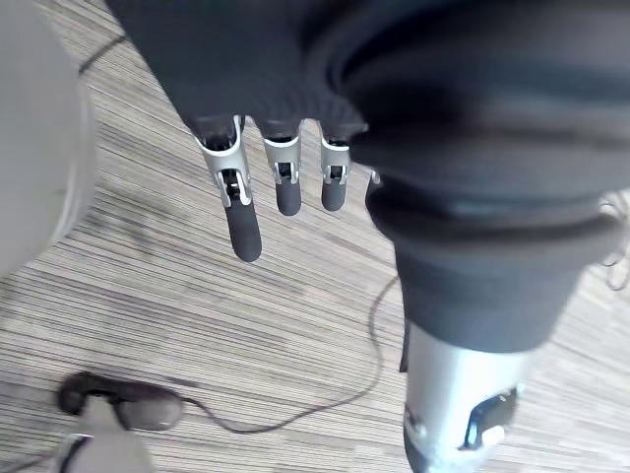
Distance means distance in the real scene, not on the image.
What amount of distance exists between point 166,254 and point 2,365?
0.27 metres

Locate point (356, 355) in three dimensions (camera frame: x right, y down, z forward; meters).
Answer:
(0.076, 0.247, 0.679)

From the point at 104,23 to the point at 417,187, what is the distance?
0.63 m

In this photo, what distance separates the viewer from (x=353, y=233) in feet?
2.17

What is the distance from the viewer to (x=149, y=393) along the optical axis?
494 millimetres

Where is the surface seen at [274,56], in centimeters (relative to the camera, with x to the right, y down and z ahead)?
(-1.2, -4.5, 7.0)

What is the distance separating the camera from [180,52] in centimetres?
7.1

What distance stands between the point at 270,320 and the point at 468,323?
0.56 metres

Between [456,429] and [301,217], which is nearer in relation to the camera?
[456,429]

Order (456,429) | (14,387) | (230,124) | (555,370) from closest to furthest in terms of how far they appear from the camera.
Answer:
(456,429)
(230,124)
(14,387)
(555,370)

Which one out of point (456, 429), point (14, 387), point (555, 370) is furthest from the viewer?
point (555, 370)

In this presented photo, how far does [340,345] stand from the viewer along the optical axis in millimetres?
661

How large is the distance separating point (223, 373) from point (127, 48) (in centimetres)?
57.4

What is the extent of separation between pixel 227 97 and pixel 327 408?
69.5 centimetres

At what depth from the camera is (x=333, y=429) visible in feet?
2.18

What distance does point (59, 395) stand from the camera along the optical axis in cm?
45.0

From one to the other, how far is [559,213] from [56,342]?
0.62m

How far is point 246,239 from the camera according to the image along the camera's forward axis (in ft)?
0.55

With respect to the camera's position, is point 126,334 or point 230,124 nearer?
point 230,124

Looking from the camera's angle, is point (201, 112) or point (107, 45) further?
point (107, 45)

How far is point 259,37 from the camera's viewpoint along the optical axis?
0.07m

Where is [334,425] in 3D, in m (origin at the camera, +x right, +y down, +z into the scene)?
(0.024, 0.396, 0.664)

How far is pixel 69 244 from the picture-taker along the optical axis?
18.04 inches
